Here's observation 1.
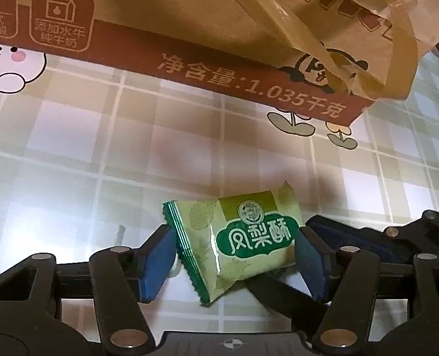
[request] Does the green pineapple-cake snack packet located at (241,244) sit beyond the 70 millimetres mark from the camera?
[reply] Yes
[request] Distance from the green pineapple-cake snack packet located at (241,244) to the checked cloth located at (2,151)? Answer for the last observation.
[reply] 125 millimetres
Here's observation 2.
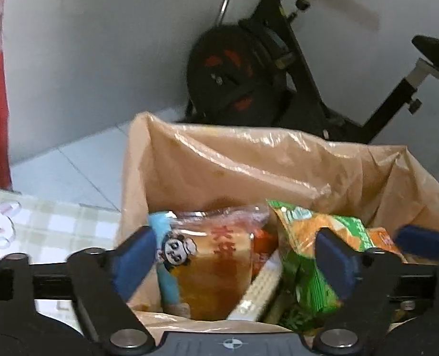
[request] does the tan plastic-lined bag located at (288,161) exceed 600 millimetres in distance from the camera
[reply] No
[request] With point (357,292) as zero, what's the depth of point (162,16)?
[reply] 1192 millimetres
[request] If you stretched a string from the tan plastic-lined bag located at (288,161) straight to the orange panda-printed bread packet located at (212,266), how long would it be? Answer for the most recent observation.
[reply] 131 millimetres
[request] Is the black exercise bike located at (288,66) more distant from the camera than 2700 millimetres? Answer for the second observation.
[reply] No
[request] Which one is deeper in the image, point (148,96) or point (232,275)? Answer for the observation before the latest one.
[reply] Point (148,96)
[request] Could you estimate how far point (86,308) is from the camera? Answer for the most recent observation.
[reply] 73 millimetres
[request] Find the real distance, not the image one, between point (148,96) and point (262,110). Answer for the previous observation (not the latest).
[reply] 76 millimetres
